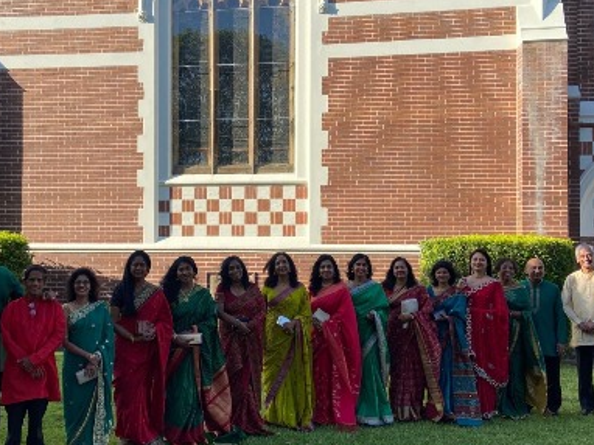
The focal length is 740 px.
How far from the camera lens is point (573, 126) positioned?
44.4 ft

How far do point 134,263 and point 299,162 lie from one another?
6997 millimetres

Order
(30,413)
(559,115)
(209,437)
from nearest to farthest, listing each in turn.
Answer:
(30,413) < (209,437) < (559,115)

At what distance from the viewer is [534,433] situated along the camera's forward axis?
23.7ft

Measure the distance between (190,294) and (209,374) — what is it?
733 millimetres

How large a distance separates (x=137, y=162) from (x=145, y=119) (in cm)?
78

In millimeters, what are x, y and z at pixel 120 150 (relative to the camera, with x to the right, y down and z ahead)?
(-3141, -1288, 12996)

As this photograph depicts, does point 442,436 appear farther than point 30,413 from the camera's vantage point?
Yes

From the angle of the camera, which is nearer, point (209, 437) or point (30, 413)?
point (30, 413)

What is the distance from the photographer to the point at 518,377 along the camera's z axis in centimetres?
793

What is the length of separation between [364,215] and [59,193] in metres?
5.43

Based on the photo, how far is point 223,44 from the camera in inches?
519

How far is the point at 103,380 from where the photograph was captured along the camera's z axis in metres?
5.91

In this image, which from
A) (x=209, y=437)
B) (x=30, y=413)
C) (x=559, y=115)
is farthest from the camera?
(x=559, y=115)

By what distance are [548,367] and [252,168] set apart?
21.5 feet

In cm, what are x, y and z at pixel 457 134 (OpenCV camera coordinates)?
(267, -146, 1261)

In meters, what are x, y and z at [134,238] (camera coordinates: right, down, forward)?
(-2.89, 0.29, 13.00)

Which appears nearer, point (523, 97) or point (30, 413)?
point (30, 413)

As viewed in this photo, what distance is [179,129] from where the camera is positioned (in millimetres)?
13275

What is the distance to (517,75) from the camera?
12.5 metres

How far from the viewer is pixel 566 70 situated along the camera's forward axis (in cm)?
1215

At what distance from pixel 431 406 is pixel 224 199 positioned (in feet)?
21.0

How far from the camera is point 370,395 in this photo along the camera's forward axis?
7394mm
